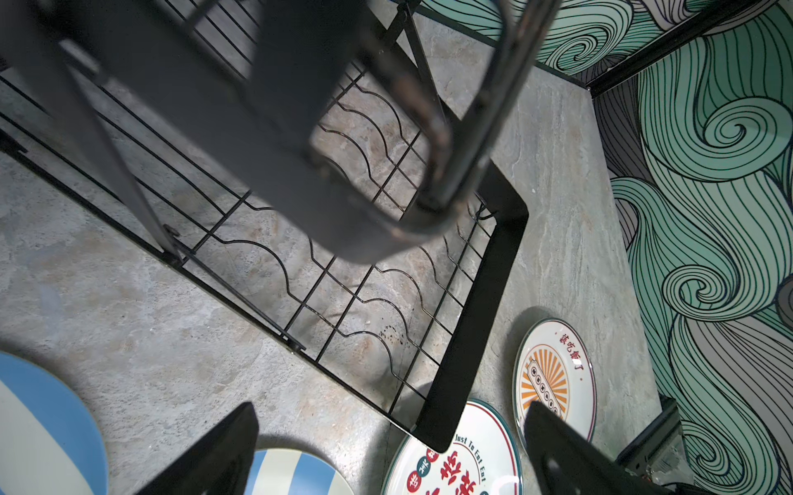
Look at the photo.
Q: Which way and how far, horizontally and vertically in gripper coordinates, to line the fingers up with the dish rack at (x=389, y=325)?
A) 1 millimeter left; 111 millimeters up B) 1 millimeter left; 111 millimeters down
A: B) 1 millimeter left; 111 millimeters down
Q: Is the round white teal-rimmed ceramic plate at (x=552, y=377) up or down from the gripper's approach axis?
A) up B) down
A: B) down
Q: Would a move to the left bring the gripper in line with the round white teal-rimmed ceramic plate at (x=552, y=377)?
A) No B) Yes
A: A) No
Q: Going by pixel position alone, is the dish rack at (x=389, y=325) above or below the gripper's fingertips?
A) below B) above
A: B) above
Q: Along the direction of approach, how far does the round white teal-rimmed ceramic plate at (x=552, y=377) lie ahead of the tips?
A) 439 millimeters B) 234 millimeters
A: B) 234 millimeters
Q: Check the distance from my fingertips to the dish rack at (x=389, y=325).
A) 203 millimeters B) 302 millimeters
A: A) 203 millimeters
